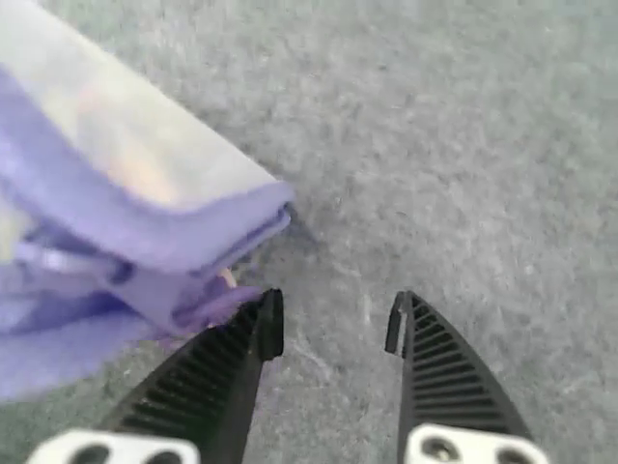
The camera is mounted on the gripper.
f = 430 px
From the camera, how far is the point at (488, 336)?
about 21.7cm
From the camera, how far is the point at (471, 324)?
about 21.9cm
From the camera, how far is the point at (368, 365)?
about 21.1cm
